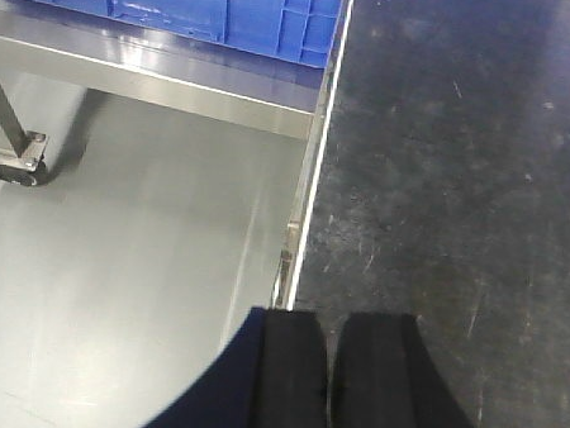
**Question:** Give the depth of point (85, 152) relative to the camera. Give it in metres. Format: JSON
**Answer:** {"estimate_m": 1.174}

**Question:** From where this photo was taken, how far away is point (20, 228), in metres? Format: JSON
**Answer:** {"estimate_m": 1.091}

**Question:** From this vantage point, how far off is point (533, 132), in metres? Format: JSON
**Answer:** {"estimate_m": 0.259}

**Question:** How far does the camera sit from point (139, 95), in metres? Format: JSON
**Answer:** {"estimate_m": 0.784}

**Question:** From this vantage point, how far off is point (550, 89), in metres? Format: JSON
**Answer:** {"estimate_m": 0.273}

